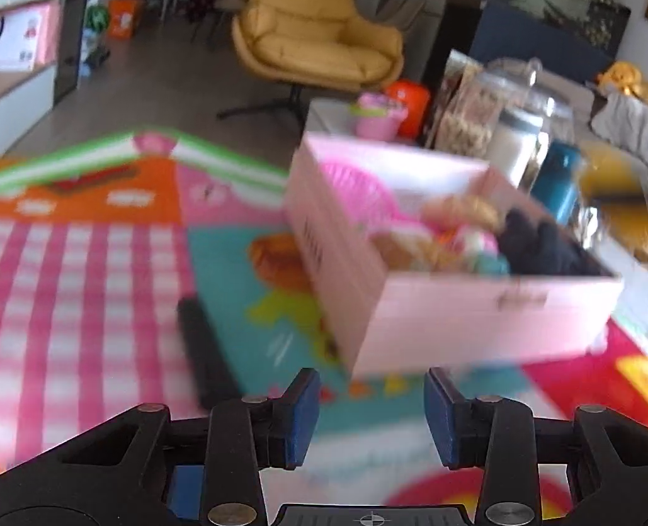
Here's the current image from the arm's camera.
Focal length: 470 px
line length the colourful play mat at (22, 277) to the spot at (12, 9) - 1.87 meters
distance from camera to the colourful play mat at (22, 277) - 0.25 meters
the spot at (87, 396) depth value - 0.20 meters
